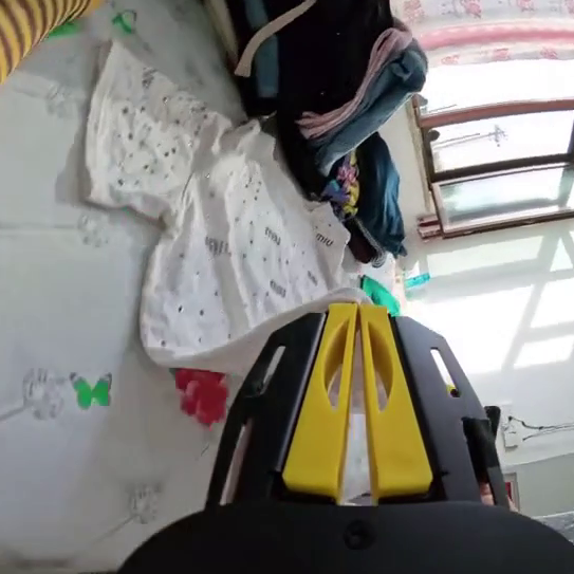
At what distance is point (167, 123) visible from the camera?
383mm

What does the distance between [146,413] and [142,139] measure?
1.042 ft

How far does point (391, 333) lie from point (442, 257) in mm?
2981

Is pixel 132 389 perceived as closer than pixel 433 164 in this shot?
Yes

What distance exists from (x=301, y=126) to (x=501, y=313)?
7.974ft

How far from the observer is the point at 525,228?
2.275 metres

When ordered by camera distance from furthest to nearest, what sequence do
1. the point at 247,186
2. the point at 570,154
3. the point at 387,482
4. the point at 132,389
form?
the point at 570,154
the point at 247,186
the point at 132,389
the point at 387,482

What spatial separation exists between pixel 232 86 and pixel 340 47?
23.1 cm

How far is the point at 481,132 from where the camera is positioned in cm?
212.0

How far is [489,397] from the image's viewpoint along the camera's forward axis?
1.912 m

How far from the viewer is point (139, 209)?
0.332 meters

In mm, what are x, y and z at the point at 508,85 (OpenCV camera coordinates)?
(1670, -1731, 1640)

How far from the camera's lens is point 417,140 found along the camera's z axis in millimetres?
2090

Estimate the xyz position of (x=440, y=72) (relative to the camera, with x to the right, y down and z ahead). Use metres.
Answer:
(1.066, -1.712, 1.757)

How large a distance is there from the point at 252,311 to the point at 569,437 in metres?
2.648

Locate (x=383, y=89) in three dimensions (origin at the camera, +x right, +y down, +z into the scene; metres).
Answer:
(0.172, -0.410, 0.513)

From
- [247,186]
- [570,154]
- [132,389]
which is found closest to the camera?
[132,389]

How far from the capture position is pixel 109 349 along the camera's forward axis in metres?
0.266

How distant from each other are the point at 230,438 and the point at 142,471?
25.9 centimetres

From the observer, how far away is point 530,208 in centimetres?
232.0

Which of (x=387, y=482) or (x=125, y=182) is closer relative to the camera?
(x=387, y=482)

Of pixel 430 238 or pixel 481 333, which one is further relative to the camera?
pixel 430 238

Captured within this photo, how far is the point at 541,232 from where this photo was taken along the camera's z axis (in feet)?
7.129
